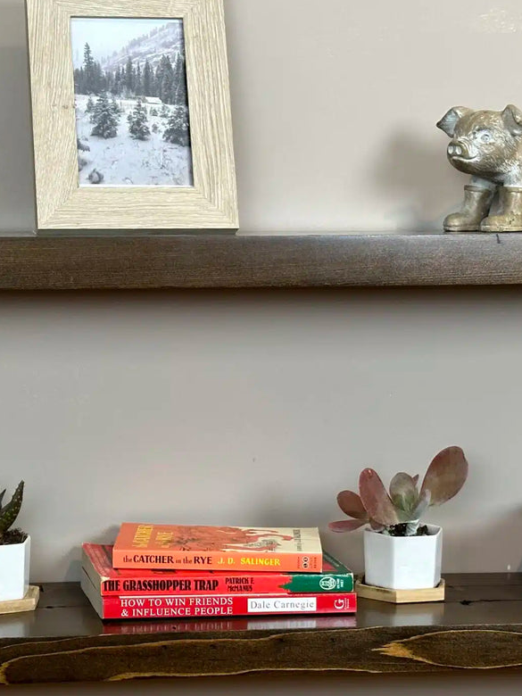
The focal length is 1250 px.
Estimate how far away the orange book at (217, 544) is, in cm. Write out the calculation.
Edge pixels: (113, 545), (322, 552)
True size ≈ 21.7 cm
Size in pixels = √((322 − 113)² + (552 − 545)²) = 209 px
Depth = focal length × true size / size in pixels = 1250 × 21.7 / 209 = 129.8 cm
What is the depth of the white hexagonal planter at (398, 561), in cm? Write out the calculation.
Edge pixels: (363, 557), (442, 557)
True size ≈ 8.4 cm
Size in pixels = 442 − 363 = 79 px
Depth = focal length × true size / size in pixels = 1250 × 8.4 / 79 = 132.9 cm
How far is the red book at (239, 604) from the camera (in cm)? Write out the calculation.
Edge pixels: (93, 607), (357, 604)
True size ≈ 27.3 cm
Size in pixels = √((357 − 93)² + (607 − 604)²) = 264 px
Depth = focal length × true size / size in pixels = 1250 × 27.3 / 264 = 129.3 cm
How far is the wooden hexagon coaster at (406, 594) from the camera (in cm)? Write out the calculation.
Edge pixels: (355, 592), (445, 591)
True size ≈ 9.7 cm
Size in pixels = √((445 − 355)² + (592 − 591)²) = 90 px
Depth = focal length × true size / size in pixels = 1250 × 9.7 / 90 = 134.7 cm
